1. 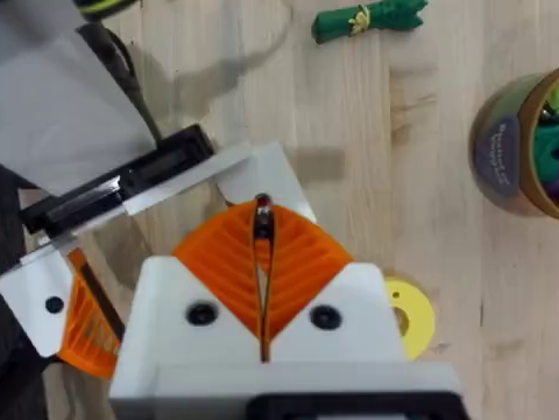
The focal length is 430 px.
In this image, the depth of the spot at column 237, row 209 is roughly 185 mm.
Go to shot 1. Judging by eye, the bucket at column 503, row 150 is 374 mm from the camera.
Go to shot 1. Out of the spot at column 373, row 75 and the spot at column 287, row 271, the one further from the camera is the spot at column 373, row 75.
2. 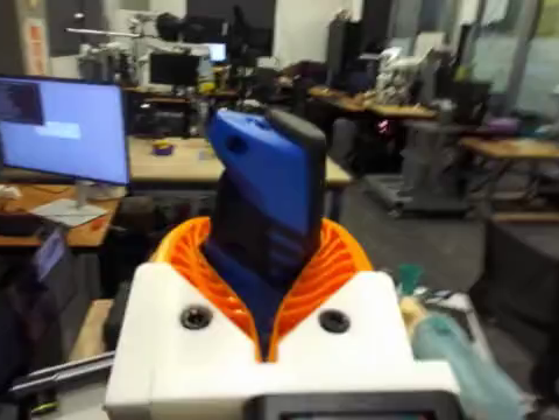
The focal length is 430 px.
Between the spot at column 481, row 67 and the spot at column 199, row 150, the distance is 4093 mm.
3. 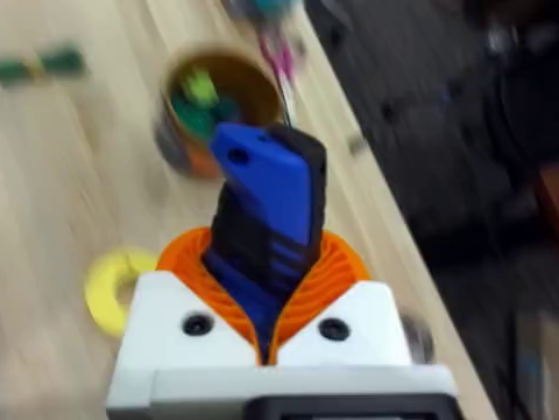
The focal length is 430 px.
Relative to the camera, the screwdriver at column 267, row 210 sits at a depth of 152 mm.
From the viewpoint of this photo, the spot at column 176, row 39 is 585 mm away.
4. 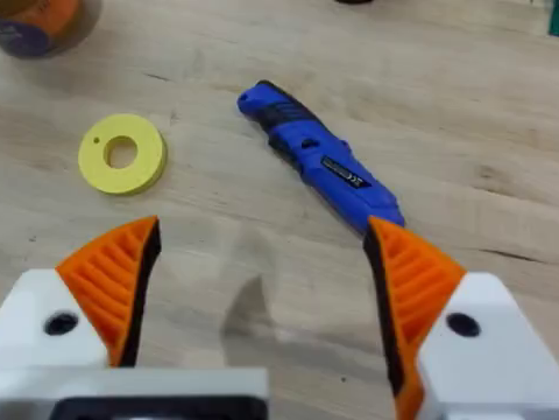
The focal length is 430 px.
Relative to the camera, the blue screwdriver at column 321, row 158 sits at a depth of 411 mm.
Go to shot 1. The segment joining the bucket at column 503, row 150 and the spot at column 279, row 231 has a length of 279 mm.
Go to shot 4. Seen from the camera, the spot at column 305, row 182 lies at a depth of 446 mm.
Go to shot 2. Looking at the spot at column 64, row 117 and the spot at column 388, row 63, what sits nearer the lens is the spot at column 64, row 117.
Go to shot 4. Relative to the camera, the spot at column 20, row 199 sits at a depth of 438 mm.
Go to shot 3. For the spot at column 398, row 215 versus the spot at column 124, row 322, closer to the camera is the spot at column 124, row 322.
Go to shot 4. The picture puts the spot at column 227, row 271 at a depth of 422 mm.
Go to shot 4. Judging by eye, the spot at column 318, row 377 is 399 mm from the camera.
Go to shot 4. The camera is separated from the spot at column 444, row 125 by 465 mm.
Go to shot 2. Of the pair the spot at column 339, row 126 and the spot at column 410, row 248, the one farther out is the spot at column 339, row 126.
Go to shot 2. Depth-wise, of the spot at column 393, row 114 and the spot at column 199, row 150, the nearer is the spot at column 199, row 150.
